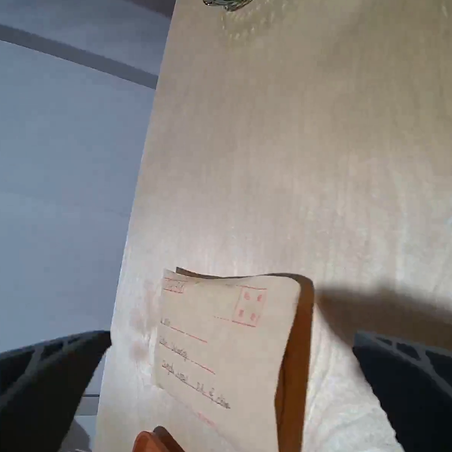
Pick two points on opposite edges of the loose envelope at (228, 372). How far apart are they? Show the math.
True size ~ 8.6 cm
Opposite edges: (223, 436), (238, 276)
Size in pixels = sqrt((238 - 223)**2 + (436 - 276)**2) = 161 px
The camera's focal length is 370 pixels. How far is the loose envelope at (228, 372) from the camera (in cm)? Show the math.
Distance = focal length * true size / size in pixels = 370 * 8.6 / 161 = 19.8 cm
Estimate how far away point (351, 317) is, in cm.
15.6
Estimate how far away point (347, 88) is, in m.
0.181
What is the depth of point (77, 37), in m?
1.514
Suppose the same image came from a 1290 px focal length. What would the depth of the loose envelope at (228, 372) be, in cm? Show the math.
Distance = focal length * true size / size in pixels = 1290 * 8.6 / 161 = 68.9 cm
